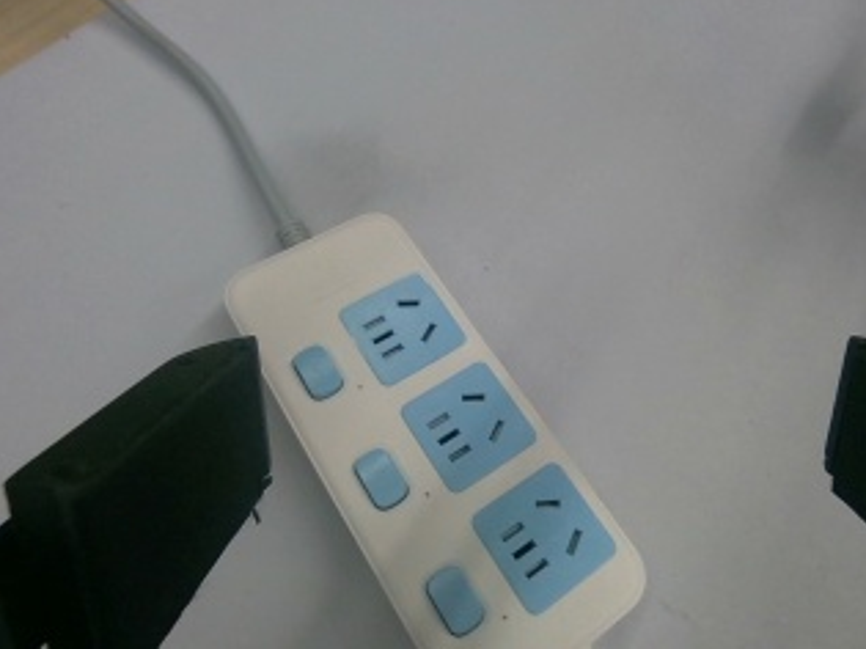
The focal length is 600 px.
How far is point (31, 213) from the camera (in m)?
0.248
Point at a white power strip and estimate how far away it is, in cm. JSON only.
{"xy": [498, 548], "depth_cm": 18.1}
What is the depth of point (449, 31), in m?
0.324
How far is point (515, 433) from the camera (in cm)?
19.7
